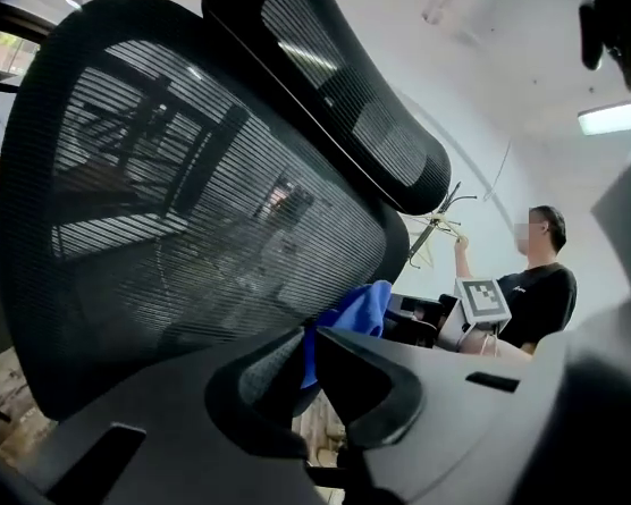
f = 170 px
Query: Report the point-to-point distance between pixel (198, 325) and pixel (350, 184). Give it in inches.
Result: 9.0 inches
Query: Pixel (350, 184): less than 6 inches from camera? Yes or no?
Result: no
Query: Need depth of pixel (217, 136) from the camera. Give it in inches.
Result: 4.0 inches
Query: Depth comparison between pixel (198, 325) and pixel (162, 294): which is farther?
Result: pixel (198, 325)
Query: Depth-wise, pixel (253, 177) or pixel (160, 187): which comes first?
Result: pixel (160, 187)
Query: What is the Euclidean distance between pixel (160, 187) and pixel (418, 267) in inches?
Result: 59.0 inches
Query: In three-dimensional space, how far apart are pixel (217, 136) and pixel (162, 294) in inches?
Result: 5.3 inches
